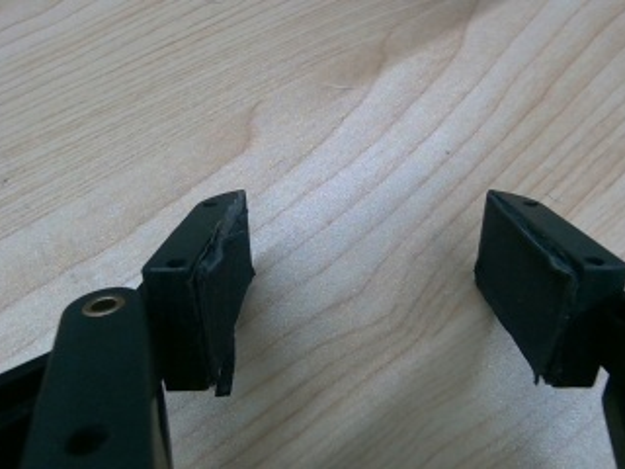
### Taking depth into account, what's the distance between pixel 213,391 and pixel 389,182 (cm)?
7.0cm

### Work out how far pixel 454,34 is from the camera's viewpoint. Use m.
0.144m

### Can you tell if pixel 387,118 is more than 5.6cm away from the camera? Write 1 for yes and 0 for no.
1

